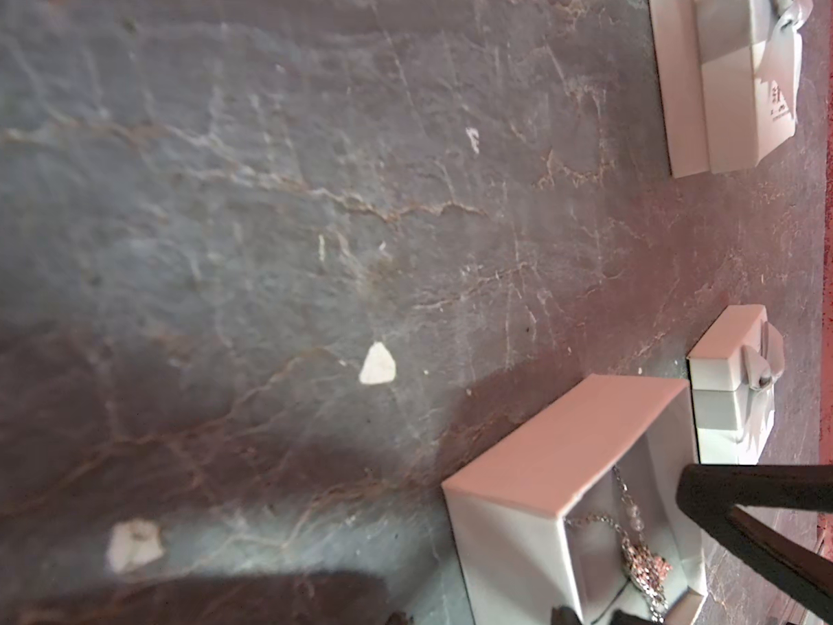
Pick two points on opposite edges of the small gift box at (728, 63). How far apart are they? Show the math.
Physical size ≈ 6.0 cm
Edges: (659, 72), (800, 55)
Apparent size = sqrt((800 - 659)^2 + (72 - 55)^2) = 142 px
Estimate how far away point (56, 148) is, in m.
0.06
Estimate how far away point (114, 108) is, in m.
0.07
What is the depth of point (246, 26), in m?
0.08
